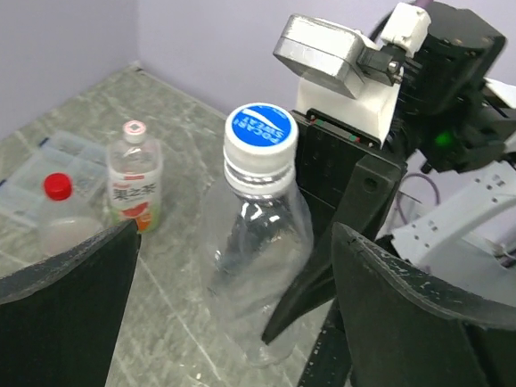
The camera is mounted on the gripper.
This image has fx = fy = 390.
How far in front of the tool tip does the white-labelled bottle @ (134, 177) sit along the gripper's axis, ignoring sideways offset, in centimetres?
28.1 centimetres ahead.

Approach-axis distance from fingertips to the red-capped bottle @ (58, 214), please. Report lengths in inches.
About 7.6 inches.

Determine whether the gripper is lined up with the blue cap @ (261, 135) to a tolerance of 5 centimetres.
yes

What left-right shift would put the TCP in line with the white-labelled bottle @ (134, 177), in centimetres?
Something like 16.6 centimetres left.

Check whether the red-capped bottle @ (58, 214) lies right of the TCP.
no

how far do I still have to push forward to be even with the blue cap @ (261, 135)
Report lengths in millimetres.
33 millimetres more.

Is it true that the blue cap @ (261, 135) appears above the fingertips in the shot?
Yes.

